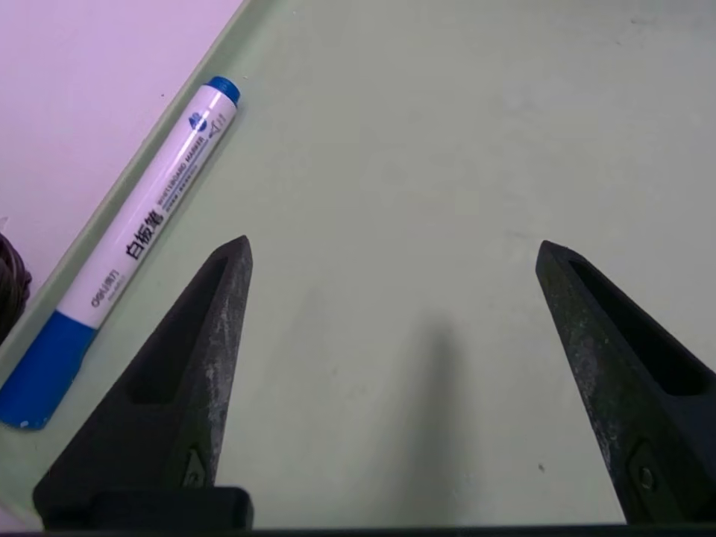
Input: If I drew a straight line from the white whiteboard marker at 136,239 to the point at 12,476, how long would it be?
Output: 9.0 centimetres
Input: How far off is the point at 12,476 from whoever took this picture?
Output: 16.1 centimetres
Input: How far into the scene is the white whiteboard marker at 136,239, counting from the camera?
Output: 17.8 centimetres
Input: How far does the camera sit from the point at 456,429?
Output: 15.8 centimetres
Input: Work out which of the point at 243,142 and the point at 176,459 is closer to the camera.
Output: the point at 176,459
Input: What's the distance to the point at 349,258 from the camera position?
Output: 18.0 centimetres
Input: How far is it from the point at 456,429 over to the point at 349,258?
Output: 7.0 centimetres
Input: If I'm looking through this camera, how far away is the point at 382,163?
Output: 19.1 centimetres
